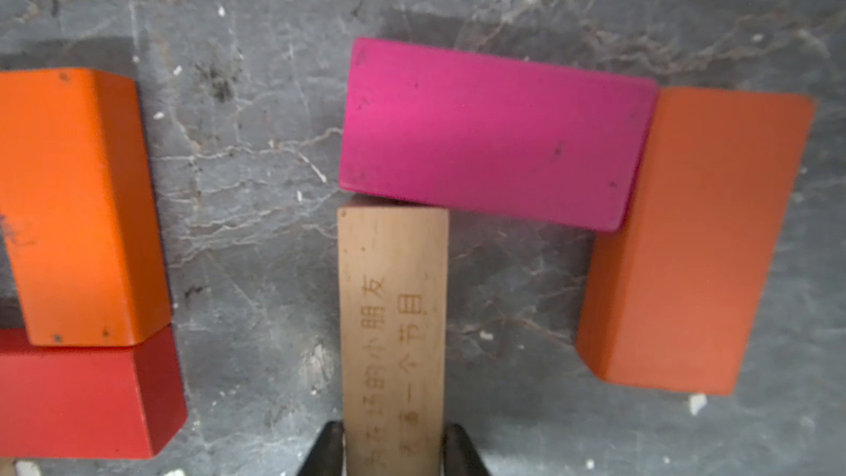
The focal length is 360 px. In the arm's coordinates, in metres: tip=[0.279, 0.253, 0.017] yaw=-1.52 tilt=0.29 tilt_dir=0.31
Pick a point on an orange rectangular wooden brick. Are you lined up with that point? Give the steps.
Orange rectangular wooden brick: pixel (690, 242)
Going straight down, the gripper lands at: (400, 439)
Error right in the picture ≈ 0.062 m
Error up in the picture ≈ 0.052 m
Picture right, in the arm's axes = (cos(yaw), sin(yaw)) = (cos(-1.52), sin(-1.52)) = (0.051, -0.999)
Picture up, in the arm's axes = (-sin(yaw), cos(yaw)) = (0.999, 0.051)
Move = error right · picture right + error up · picture up = 0.062 · (0.051, -0.999) + 0.052 · (0.999, 0.051) = (0.055, -0.059) m
New position = tip + move = (0.279, 0.253) + (0.055, -0.059) = (0.334, 0.194) m
Distance to move = √(0.055² + (-0.059)²) = 0.081 m
Lined up (within 0.02 m)? 0.081 ≥ 0.02, so no
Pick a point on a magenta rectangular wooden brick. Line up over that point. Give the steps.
Magenta rectangular wooden brick: pixel (492, 137)
Going straight down, the gripper lands at: (400, 439)
Error right in the picture ≈ 0.018 m
Error up in the picture ≈ 0.072 m
Picture right, in the arm's axes = (cos(yaw), sin(yaw)) = (cos(-1.52), sin(-1.52)) = (0.051, -0.999)
Picture up, in the arm's axes = (-sin(yaw), cos(yaw)) = (0.999, 0.051)
Move = error right · picture right + error up · picture up = 0.018 · (0.051, -0.999) + 0.072 · (0.999, 0.051) = (0.073, -0.014) m
New position = tip + move = (0.279, 0.253) + (0.073, -0.014) = (0.352, 0.239) m
Distance to move = √(0.073² + (-0.014)²) = 0.074 m
Lined up already (within 0.02 m)? 0.074 ≥ 0.02, so no
